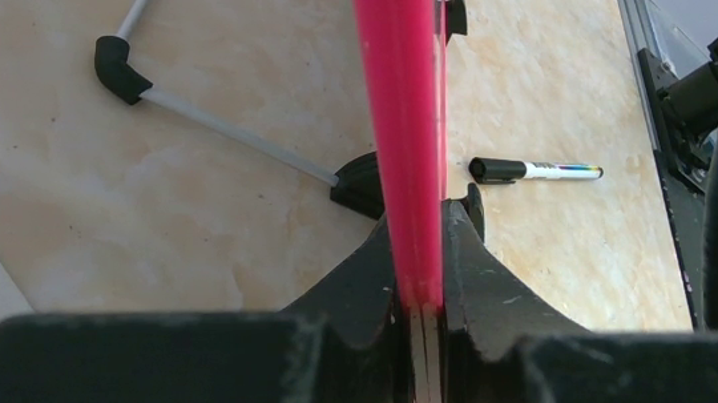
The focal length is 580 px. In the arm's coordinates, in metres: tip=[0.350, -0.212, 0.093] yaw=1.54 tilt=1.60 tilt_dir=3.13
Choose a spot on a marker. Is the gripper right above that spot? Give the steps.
Marker: pixel (492, 170)
Spot straight below the gripper: (288, 322)
Gap right in the image ≈ 0.104 m
Gap up in the image ≈ 0.117 m
Image right, in the arm's axes = (cos(yaw), sin(yaw)) = (cos(1.54), sin(1.54)) = (0.031, 1.000)
Image up, in the arm's axes = (-sin(yaw), cos(yaw)) = (-1.000, 0.031)
Move = gap right × image right + gap up × image up = 0.104 × (0.031, 1.000) + 0.117 × (-1.000, 0.031) = (-0.114, 0.108) m
New position = tip + move = (0.350, -0.212) + (-0.114, 0.108) = (0.236, -0.104) m
Distance to move = √((-0.114)² + 0.108²) = 0.157 m
Lined up (within 0.02 m)? 0.157 ≥ 0.02, so no
